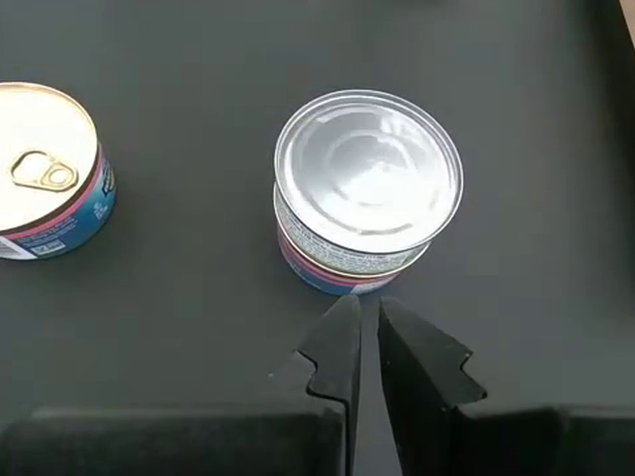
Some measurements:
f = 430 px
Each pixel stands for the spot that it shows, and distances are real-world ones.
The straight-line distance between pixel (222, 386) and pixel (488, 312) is 15.4 cm.
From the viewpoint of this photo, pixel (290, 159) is 18.9 cm away.
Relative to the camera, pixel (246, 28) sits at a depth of 32.1 cm.
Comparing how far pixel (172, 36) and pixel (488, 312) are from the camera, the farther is pixel (172, 36).
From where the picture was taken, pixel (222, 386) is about 21.6 cm away.
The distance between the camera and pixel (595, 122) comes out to 32.3 cm.
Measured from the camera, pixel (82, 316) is 22.3 cm away.
